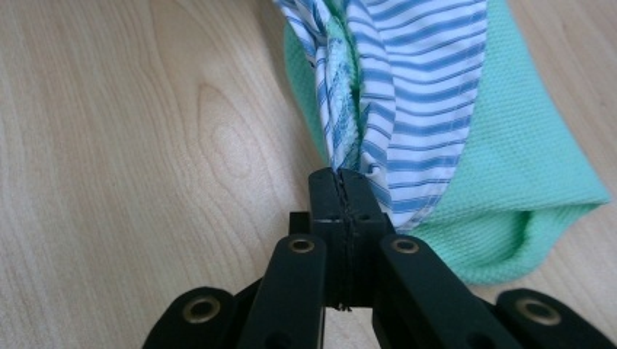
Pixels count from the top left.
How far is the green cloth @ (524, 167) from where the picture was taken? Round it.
15 cm
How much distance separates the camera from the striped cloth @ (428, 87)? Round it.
14 cm
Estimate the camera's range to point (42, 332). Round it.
10 cm
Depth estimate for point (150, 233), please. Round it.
12 cm
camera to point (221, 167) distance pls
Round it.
13 cm
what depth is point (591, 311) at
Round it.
15 cm
